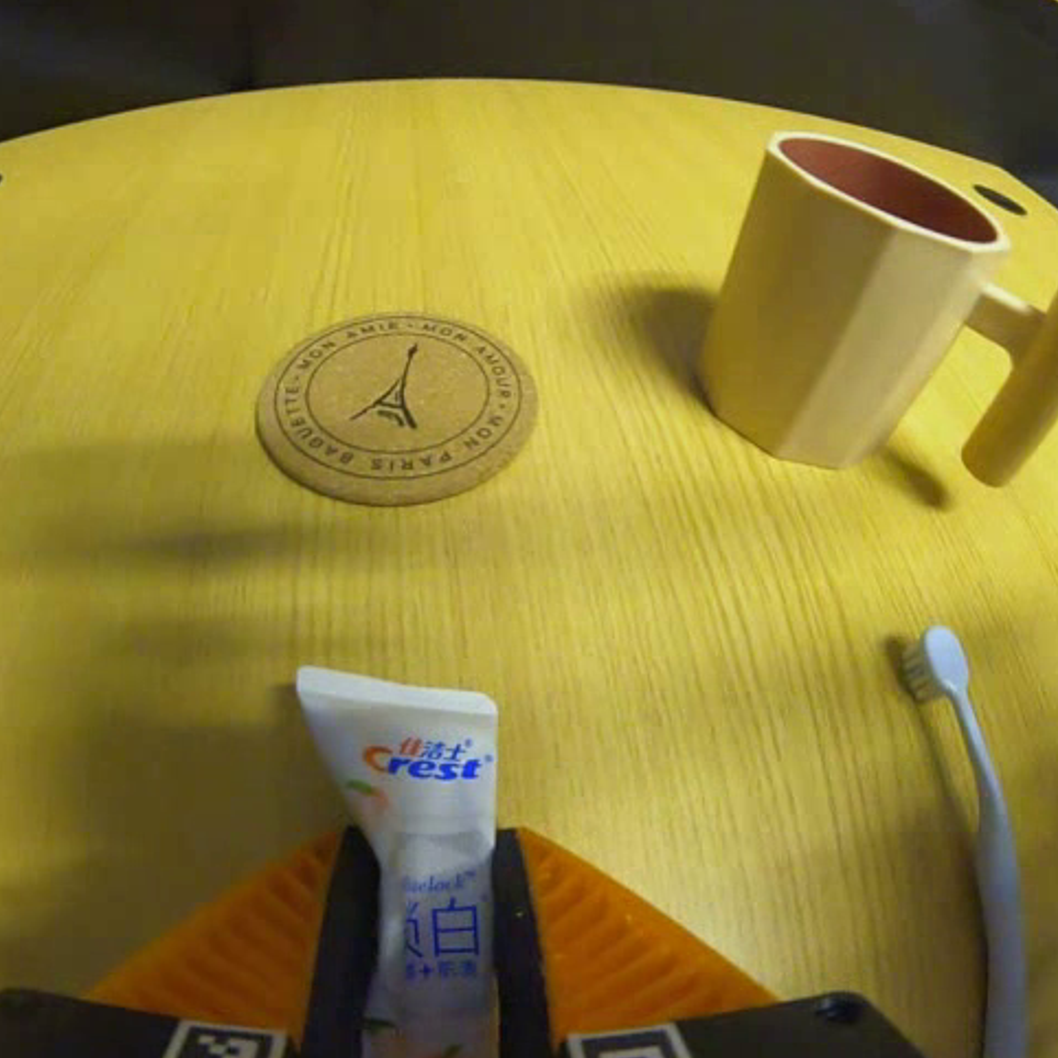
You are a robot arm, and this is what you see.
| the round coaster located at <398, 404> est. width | 93 millimeters |
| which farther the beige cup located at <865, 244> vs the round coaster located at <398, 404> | the round coaster |
